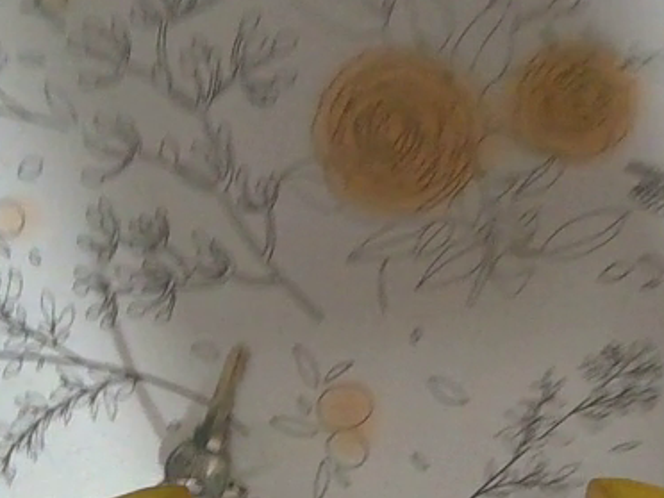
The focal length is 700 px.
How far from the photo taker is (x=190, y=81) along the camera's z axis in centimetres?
16.9

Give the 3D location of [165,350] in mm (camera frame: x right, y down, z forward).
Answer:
(-40, 24, 170)

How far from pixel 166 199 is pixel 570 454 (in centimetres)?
11.2

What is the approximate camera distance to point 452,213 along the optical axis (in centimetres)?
16.1

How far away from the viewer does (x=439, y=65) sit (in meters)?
0.161

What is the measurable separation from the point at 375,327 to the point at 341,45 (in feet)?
0.218

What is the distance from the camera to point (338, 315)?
6.47 inches

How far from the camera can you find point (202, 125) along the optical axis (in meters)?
0.168

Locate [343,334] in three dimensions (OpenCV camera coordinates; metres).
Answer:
(0.003, 0.020, 0.164)

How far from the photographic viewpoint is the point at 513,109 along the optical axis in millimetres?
158

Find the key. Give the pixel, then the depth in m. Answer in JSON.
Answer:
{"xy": [207, 439], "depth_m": 0.169}

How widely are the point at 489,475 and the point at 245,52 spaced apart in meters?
0.115

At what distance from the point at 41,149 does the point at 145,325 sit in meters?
0.050

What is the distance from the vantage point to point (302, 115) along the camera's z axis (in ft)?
0.542

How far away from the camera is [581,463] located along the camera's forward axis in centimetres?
15.7
